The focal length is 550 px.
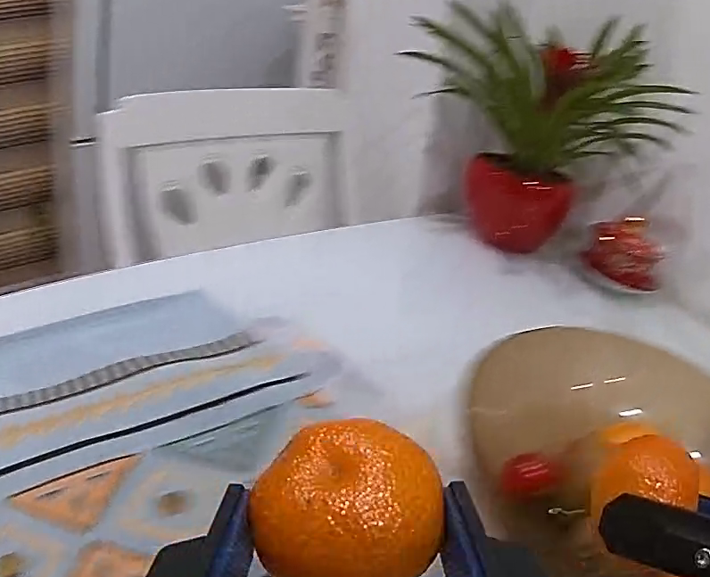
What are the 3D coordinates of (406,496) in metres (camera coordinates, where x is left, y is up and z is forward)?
(-0.010, -0.041, 0.103)

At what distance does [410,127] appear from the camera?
0.782 metres

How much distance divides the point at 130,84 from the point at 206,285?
0.680m

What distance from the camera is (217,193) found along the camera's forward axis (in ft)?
2.272

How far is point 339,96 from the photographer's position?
0.762 m

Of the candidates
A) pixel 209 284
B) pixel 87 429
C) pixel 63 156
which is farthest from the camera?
pixel 63 156

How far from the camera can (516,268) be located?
69.5cm

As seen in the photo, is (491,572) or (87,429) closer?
(491,572)

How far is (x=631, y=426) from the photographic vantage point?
1.125ft

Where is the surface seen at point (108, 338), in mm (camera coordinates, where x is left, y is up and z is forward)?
(204, -37, 423)

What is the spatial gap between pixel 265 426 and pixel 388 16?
67.1 cm

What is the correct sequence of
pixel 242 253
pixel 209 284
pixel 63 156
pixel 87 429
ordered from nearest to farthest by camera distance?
pixel 87 429 → pixel 209 284 → pixel 242 253 → pixel 63 156

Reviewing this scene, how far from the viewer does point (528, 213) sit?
68.7 cm

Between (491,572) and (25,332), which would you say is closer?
(491,572)

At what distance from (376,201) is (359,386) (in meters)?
0.516

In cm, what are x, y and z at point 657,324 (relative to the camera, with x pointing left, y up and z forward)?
(-38.0, -3.4, 61.6)

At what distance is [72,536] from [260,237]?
1.750 feet

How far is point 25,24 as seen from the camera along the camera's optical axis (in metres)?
1.271

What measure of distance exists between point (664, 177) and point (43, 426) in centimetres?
77.1

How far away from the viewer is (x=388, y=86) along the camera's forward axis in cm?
80.2

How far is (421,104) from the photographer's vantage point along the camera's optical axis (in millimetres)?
756

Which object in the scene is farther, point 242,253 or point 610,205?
point 610,205

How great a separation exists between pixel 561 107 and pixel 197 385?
539 mm
